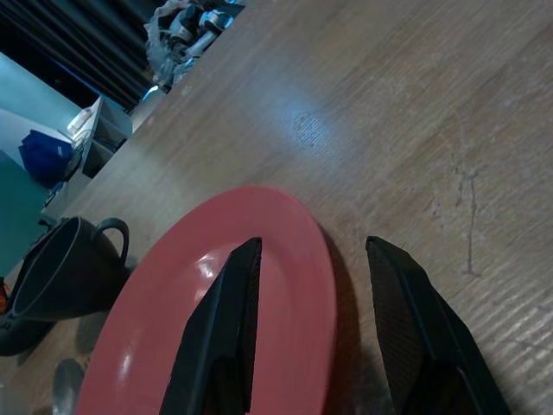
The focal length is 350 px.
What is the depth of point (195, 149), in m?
0.39
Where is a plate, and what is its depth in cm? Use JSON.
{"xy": [125, 382], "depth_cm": 22.2}
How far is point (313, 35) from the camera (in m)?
0.34
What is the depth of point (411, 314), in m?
0.07
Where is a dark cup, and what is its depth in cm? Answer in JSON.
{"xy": [75, 277], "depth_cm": 27.5}
